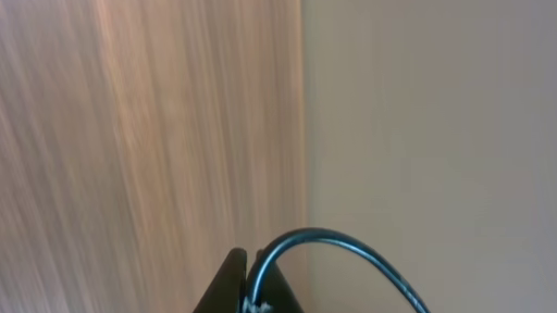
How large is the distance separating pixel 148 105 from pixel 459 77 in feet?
1.44

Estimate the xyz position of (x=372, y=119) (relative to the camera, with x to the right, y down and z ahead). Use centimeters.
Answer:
(15.7, -6.4, 60.6)

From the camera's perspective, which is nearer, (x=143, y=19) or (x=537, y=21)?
(x=143, y=19)

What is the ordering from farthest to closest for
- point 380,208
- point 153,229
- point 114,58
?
point 380,208 → point 153,229 → point 114,58

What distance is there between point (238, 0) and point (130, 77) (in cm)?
19.9

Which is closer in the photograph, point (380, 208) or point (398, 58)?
point (398, 58)

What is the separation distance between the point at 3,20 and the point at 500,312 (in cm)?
75.9

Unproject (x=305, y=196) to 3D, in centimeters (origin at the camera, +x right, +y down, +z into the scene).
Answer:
(5.1, 7.8, 70.9)

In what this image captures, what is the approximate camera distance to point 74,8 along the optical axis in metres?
0.26

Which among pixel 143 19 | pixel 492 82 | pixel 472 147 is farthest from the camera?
pixel 472 147

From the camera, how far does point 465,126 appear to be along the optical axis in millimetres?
544

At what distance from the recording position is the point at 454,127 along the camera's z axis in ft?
1.81

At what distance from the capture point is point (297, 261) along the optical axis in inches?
28.28

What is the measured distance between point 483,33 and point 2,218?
0.58 metres

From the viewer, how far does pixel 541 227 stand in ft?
1.77

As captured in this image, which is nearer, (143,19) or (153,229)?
(143,19)

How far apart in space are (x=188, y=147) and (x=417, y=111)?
36.9 centimetres

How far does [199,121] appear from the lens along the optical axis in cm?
40.9

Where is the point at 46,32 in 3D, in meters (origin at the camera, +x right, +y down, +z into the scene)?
(-0.173, -0.093, 0.246)

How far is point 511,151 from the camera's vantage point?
0.53 m

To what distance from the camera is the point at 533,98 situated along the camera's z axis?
49.3 cm

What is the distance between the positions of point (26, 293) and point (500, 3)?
24.10 inches

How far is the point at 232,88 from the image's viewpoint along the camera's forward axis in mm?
456
